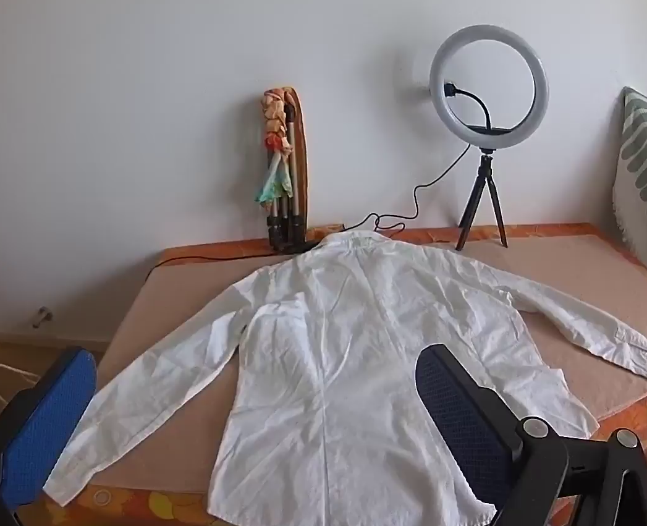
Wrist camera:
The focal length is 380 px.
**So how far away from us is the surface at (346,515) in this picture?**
31.0 centimetres

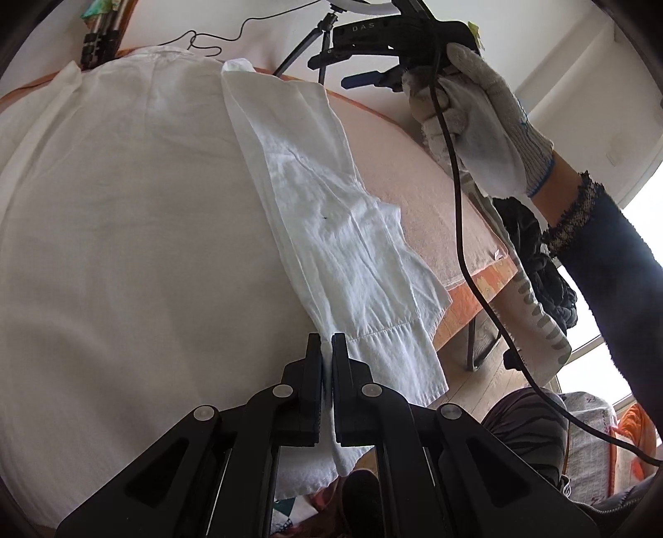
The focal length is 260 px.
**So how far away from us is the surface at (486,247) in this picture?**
44.5 centimetres

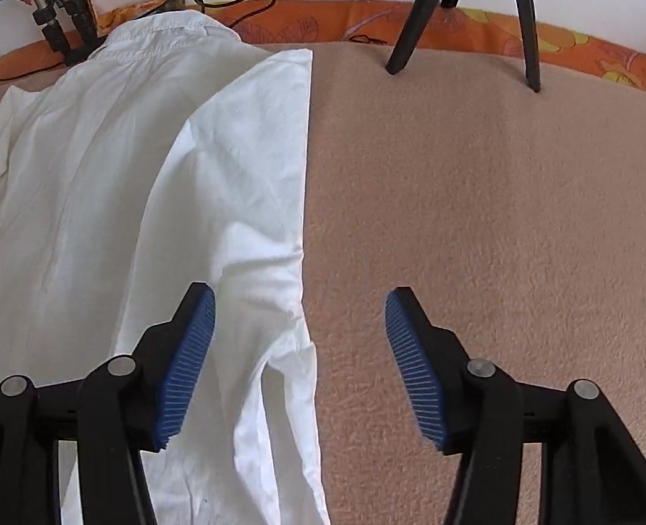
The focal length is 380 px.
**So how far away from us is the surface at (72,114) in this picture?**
27.6 centimetres

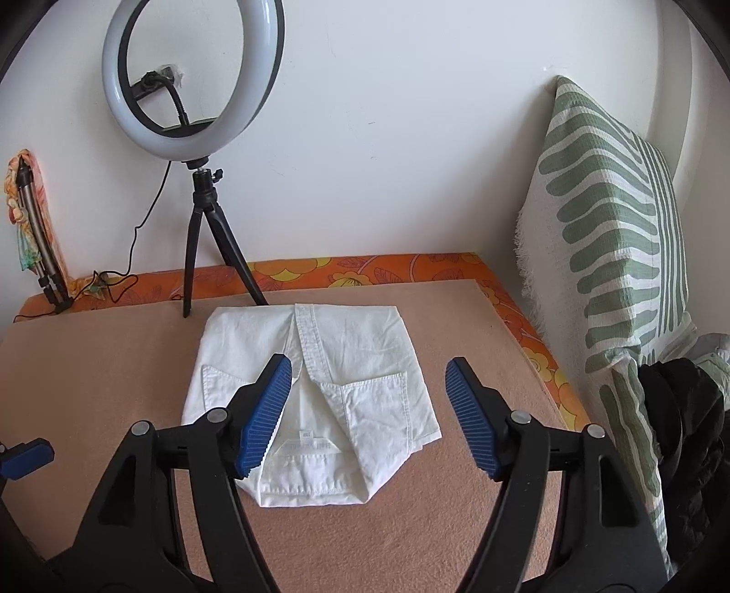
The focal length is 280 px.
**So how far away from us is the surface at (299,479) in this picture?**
19.9 centimetres

